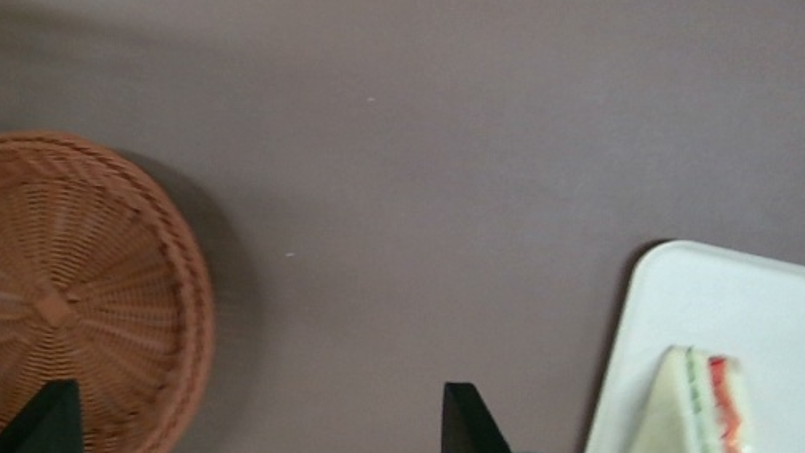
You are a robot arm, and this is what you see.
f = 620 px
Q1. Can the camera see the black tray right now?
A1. No.

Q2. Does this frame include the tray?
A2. Yes.

